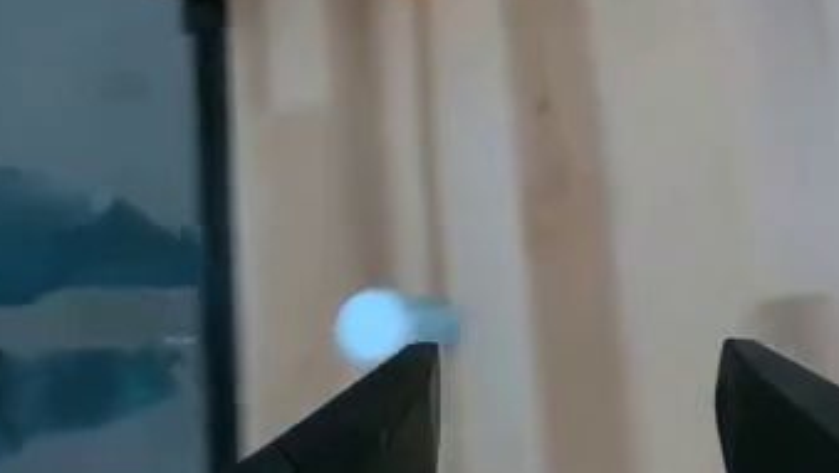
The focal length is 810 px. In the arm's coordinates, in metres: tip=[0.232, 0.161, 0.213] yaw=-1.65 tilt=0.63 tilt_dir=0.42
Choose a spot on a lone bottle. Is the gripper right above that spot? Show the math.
Lone bottle: pixel (367, 325)
Going straight down, the gripper lands at: (723, 381)
Offset right in the picture ≈ -0.119 m
Offset up in the picture ≈ 0.019 m
Picture right, in the arm's axes = (cos(yaw), sin(yaw)) = (cos(-1.65), sin(-1.65)) = (-0.079, -0.997)
Picture up, in the arm's axes = (-sin(yaw), cos(yaw)) = (0.997, -0.079)
Move = offset right × picture right + offset up × picture up = -0.119 × (-0.079, -0.997) + 0.019 × (0.997, -0.079) = (0.028, 0.117) m
New position = tip + move = (0.232, 0.161) + (0.028, 0.117) = (0.260, 0.278) m
Length of the move = √(0.028² + 0.117²) = 0.120 m
Lined up (within 0.02 m)? 0.120 ≥ 0.02, so no
